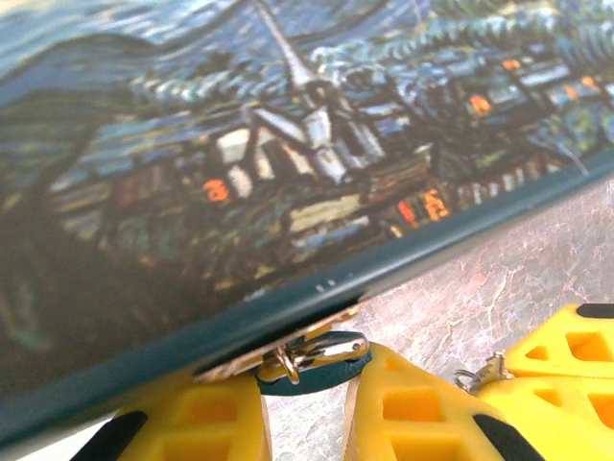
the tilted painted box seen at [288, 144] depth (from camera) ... 7 cm.
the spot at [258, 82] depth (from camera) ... 7 cm.
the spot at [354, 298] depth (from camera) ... 7 cm.
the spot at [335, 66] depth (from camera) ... 7 cm.
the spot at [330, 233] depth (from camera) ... 7 cm.
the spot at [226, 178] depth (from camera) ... 6 cm.
